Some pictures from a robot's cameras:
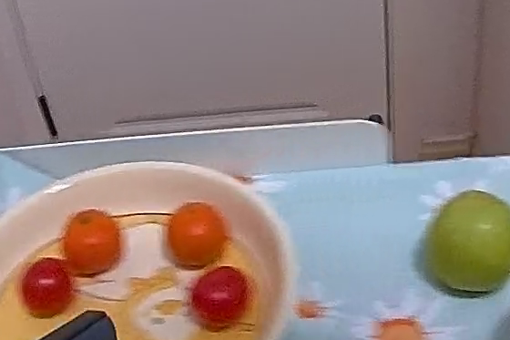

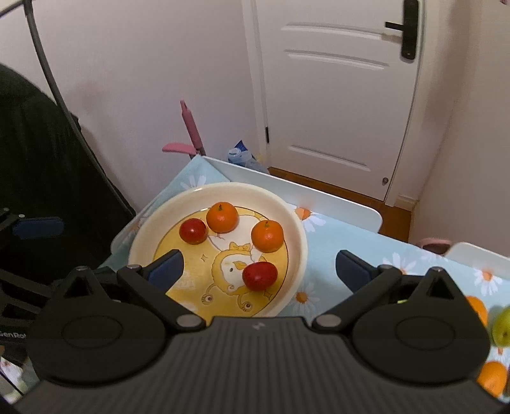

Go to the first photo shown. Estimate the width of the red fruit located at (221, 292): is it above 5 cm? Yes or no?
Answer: no
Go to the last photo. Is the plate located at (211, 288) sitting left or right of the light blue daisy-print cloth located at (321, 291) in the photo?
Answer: left
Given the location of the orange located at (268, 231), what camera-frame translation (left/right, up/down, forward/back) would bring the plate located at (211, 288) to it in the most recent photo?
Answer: right 6.1 cm; up 6.2 cm; forward 1.3 cm
